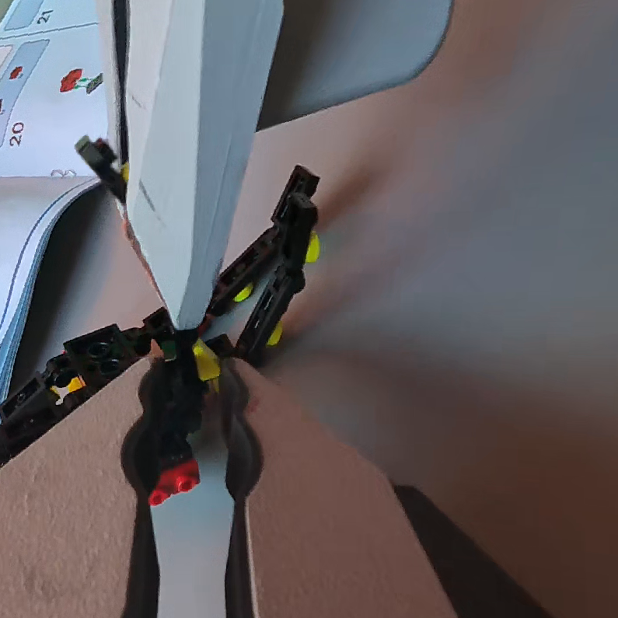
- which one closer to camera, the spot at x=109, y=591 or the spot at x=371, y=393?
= spot at x=109, y=591
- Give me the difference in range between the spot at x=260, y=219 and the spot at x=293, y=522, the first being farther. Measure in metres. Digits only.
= 0.110
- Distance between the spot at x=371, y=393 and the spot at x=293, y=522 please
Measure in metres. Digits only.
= 0.075
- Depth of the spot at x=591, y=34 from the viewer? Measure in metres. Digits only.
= 0.186
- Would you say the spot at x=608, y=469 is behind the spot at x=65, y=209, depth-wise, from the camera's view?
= no
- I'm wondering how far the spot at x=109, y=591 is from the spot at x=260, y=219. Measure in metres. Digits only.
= 0.139
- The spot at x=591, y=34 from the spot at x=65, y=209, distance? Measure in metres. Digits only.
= 0.164
